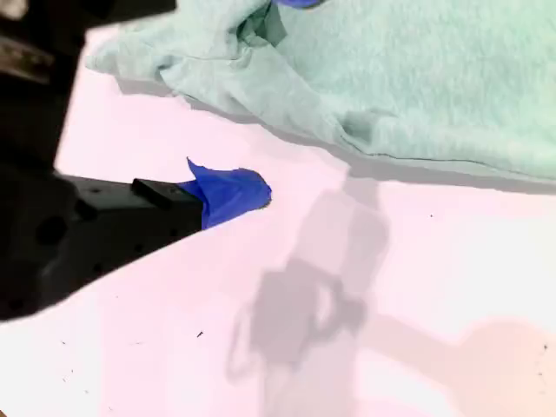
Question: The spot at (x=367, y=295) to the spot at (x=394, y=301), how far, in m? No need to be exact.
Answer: 0.01 m

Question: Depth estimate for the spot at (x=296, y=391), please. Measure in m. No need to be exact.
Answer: 0.16 m

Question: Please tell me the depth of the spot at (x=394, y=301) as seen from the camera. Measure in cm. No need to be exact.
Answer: 15 cm

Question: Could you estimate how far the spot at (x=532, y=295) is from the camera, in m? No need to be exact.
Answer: 0.12 m

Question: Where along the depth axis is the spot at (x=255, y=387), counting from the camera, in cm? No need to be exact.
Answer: 17 cm

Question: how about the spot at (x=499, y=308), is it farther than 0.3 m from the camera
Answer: no

